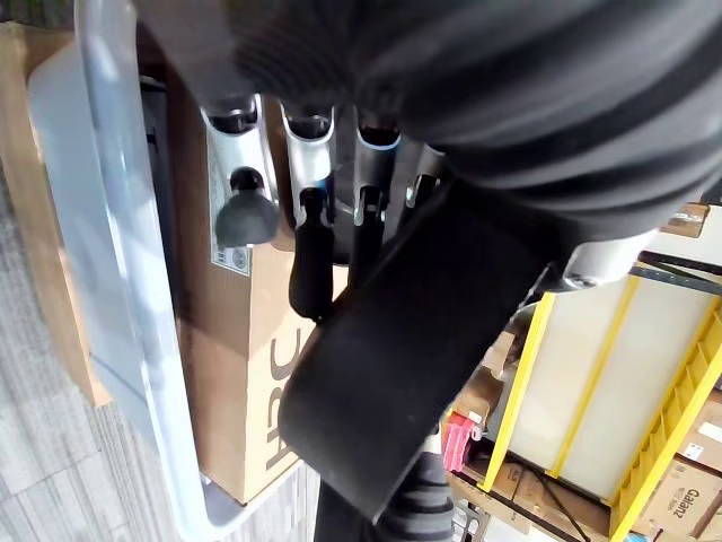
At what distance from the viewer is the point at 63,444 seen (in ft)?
2.317

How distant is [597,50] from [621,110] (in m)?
0.015

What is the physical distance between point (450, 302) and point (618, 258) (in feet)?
0.164

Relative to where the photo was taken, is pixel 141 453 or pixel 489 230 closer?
pixel 489 230

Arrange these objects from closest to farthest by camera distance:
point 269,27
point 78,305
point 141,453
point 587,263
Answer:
point 269,27
point 587,263
point 78,305
point 141,453

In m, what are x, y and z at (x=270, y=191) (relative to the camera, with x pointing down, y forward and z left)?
(-0.038, 0.134, 0.036)

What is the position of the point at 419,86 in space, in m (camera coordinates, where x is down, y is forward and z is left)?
(-0.034, 0.058, -0.009)

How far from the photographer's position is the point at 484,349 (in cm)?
10.9

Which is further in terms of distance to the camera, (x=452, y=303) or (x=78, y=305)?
(x=78, y=305)

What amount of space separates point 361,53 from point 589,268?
91mm

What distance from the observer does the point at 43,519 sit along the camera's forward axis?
71.5 cm

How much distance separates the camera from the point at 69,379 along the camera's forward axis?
2.234 ft

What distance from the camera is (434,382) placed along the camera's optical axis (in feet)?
0.362

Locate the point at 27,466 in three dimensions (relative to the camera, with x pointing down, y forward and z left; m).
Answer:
(0.331, 0.664, 0.637)

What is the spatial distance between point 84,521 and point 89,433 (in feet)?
0.757

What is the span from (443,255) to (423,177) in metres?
0.046

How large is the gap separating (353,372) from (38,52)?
513 millimetres

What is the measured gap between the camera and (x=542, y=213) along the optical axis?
100 millimetres

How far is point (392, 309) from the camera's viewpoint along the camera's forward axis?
120 millimetres

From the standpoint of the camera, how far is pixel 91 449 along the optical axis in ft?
2.490

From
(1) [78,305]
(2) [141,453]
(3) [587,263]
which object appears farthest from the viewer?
(2) [141,453]

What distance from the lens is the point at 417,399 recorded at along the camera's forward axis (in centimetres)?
11.0
